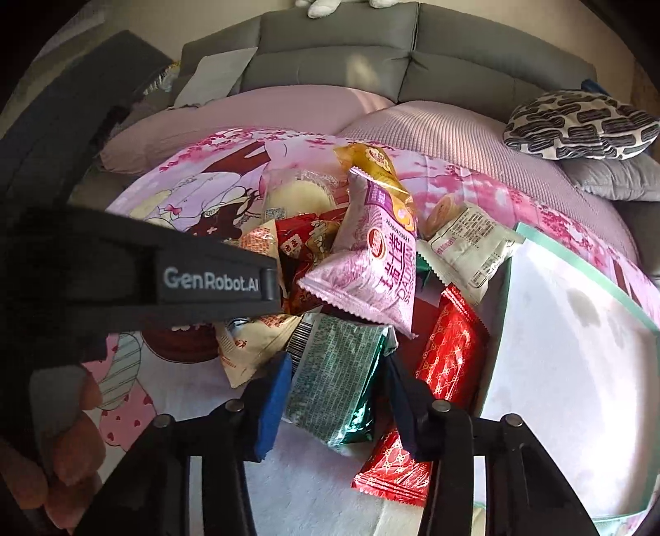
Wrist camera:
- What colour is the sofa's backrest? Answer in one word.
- Grey
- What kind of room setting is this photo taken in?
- A living area with a sofa
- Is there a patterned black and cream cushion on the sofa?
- Yes, on the right side.
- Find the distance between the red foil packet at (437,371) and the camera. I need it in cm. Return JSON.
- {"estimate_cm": 11.7}
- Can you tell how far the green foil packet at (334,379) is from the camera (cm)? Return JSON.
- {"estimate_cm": 11.0}
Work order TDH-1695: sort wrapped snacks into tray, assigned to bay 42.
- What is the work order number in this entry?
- The work order number is TDH-1695.
